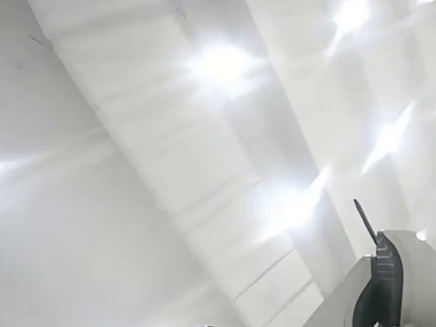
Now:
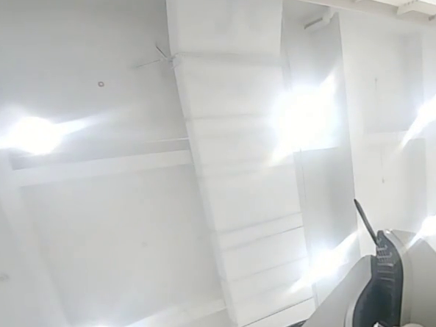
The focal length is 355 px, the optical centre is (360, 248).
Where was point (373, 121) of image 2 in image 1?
[295, 44]
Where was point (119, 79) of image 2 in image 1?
[3, 87]
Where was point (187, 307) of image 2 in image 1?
[172, 297]
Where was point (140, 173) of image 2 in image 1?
[67, 180]
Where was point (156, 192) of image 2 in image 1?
[92, 194]
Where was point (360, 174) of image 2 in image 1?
[299, 107]
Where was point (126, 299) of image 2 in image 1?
[109, 310]
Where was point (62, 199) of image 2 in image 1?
[0, 235]
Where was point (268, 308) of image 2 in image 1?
[252, 272]
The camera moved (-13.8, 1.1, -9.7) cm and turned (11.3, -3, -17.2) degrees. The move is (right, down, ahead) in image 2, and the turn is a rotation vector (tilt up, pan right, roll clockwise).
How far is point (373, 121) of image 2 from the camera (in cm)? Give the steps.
In image 1: (295, 44)
Lens distortion: small
Without the rotation = (295, 44) rotated by (-11.3, 3, 17.2) degrees = (366, 122)
Shift in x = 366 − 373 = -7 px, too small to triangulate
Estimated depth ≈ 584.3 cm
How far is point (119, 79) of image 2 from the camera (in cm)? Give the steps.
In image 1: (3, 87)
Lens distortion: too large to triangulate
Estimated depth ≈ 368.9 cm
